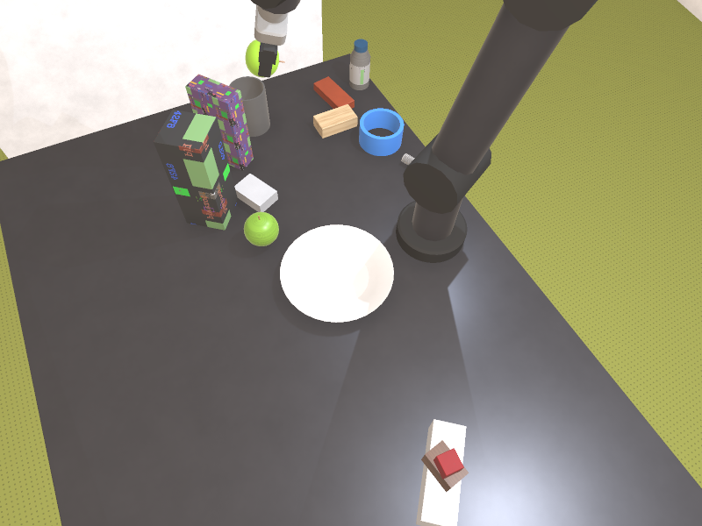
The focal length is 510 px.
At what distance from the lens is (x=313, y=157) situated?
1072 millimetres

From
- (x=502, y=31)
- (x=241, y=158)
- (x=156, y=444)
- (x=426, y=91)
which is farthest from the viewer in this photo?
(x=426, y=91)

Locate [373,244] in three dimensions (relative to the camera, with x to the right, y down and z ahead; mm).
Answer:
(41, -34, 936)

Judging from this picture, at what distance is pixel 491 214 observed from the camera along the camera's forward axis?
6.750 ft

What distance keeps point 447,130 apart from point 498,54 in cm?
15.1

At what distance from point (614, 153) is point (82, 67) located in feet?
6.800

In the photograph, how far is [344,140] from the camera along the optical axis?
1.100m

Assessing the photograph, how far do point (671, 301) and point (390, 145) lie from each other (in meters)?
1.403

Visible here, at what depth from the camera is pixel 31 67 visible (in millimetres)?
1111

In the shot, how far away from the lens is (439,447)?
2.244 feet

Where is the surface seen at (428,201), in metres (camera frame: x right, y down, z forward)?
(0.123, -0.098, 0.817)

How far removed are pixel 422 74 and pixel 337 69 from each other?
1.410m

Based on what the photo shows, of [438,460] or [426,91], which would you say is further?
[426,91]

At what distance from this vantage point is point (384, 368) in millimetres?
831

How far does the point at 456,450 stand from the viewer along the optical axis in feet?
2.350

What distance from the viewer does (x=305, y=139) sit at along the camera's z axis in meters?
1.099

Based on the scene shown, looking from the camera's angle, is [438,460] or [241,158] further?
[241,158]

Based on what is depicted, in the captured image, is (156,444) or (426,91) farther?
(426,91)

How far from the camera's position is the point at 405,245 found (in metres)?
0.932

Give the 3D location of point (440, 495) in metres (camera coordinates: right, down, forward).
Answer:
(0.119, 0.311, 0.685)

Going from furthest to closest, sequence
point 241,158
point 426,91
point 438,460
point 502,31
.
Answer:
point 426,91, point 241,158, point 438,460, point 502,31

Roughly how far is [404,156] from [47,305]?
71.1 centimetres

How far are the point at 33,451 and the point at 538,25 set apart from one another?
68.12 inches
